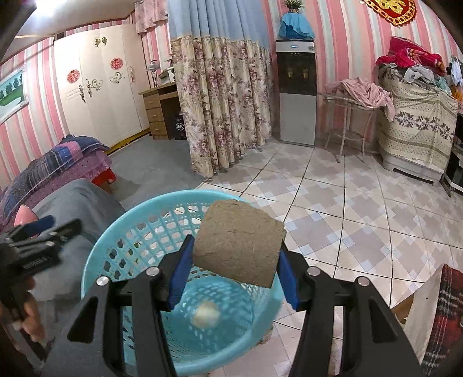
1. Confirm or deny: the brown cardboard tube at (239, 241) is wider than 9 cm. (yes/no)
no
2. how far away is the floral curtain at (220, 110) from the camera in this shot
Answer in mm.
approx. 1036 mm
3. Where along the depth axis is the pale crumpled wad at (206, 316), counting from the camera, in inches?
approx. 11.9 in
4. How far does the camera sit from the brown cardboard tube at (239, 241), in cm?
approx. 10.2 cm
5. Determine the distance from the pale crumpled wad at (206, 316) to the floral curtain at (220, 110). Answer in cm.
approx. 105.7 cm
